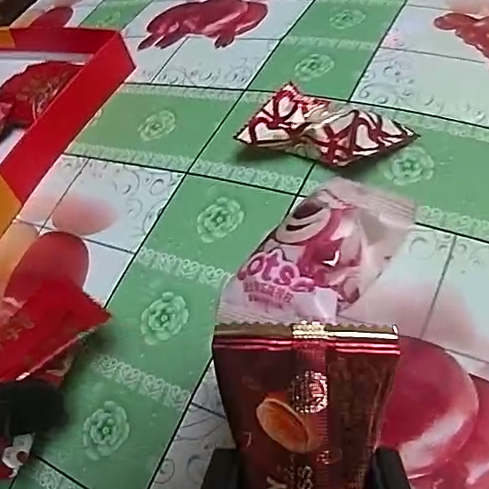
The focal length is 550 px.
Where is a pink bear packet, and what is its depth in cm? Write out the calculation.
Pixel: (333, 247)
Edge pixels: (277, 226), (357, 299)
Apparent span = √((357 - 277)² + (299 - 226)²) = 108 px
True span ≈ 3.8 cm
Distance = focal length × true span / apparent span = 550 × 3.8 / 108 = 19.4 cm
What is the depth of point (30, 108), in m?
0.27
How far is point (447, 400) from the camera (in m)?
0.17
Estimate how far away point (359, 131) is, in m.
0.21
